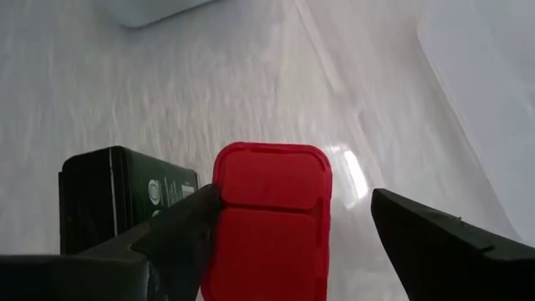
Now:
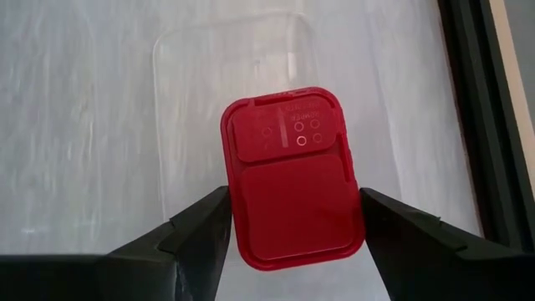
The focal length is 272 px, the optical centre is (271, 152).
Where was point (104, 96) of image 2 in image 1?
[365, 69]
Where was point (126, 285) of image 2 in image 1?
on the gripper
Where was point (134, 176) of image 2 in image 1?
[431, 144]
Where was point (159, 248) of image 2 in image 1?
on the gripper
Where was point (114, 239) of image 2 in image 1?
hidden
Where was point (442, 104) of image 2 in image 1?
out of view
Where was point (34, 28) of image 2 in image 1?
[259, 16]
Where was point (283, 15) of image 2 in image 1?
out of view
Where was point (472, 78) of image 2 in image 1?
out of view
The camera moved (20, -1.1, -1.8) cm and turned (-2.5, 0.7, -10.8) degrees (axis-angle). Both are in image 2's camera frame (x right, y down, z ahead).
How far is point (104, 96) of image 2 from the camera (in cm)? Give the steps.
Match in image 1: (365, 69)
Lens distortion: small
Without the rotation = (365, 69) rotated by (2.5, -0.7, 10.8) degrees = (378, 75)
Disparity in x = 378 - 104 = 274 px
Pixels from centre = 378 - 271 = 107 px
Depth = (focal length * move right - pixels from centre * move ahead) / disparity = (272 * 20 - 107 * (-1.8)) / 274 = (5440 - (-192.6)) / 274 = 5632.6 / 274 = 20.6 cm
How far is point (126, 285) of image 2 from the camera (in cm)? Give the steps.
Match in image 1: it moves with the camera, so can't triangulate
Estimated depth: about 4.3 cm
